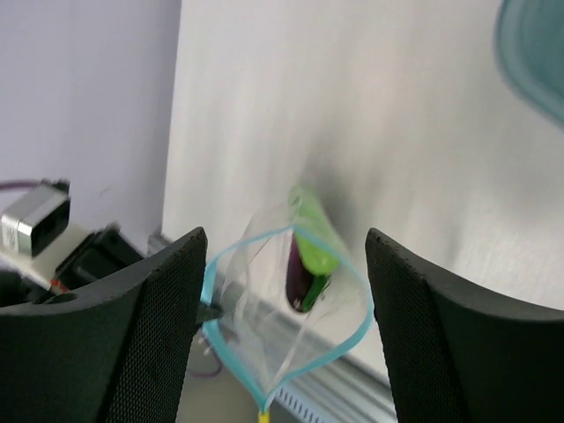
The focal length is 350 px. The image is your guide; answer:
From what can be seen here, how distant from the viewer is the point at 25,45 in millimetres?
620

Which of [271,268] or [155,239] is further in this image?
[155,239]

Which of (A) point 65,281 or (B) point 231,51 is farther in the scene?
(B) point 231,51

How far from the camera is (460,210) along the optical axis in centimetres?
37.4

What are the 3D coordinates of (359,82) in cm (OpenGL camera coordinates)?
(9.6, 17.1, -44.7)

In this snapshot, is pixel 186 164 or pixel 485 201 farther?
pixel 186 164

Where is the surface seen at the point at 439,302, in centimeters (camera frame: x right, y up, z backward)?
(3.7, -2.1, -8.2)

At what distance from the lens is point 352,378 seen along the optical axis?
1.589 feet

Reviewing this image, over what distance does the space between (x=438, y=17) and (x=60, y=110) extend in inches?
27.23

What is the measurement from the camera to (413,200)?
1.340 ft

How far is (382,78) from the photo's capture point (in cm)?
42.6

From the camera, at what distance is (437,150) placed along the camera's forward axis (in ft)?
1.27

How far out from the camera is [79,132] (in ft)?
2.35

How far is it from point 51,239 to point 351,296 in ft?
1.17

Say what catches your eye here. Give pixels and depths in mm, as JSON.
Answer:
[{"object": "purple eggplant", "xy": [298, 269], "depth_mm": 451}]

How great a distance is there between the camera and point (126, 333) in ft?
0.27

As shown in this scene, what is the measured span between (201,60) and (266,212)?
35.1 centimetres

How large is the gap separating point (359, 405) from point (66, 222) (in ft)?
1.42
